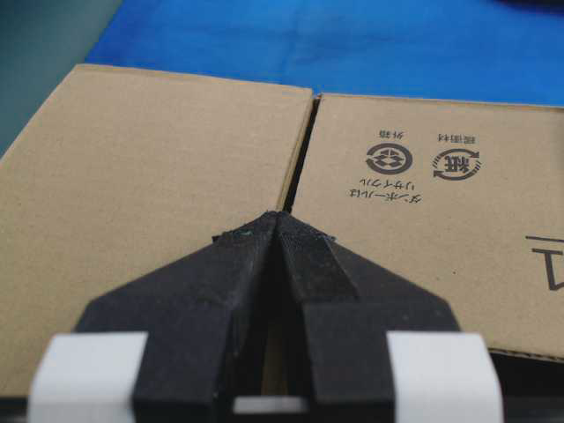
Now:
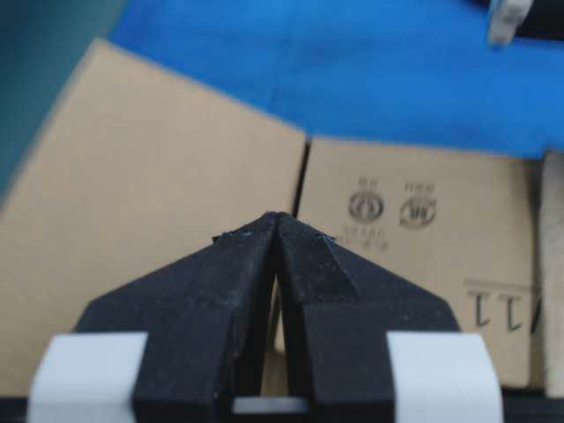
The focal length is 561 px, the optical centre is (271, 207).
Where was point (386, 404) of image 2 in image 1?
on the gripper
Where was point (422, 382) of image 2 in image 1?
on the gripper
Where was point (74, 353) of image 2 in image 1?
on the gripper
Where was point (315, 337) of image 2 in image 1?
on the gripper
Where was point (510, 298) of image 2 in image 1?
out of view
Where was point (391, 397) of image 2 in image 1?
on the gripper
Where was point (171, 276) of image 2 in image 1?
on the gripper
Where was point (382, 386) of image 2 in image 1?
on the gripper
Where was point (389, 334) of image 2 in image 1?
on the gripper
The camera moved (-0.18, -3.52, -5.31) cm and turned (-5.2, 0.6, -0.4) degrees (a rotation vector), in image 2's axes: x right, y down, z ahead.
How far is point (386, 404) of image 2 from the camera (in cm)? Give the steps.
In image 1: it moves with the camera, so can't triangulate
Depth ≈ 6.3 cm
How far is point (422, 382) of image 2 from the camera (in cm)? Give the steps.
In image 1: it moves with the camera, so can't triangulate
Depth ≈ 6.5 cm
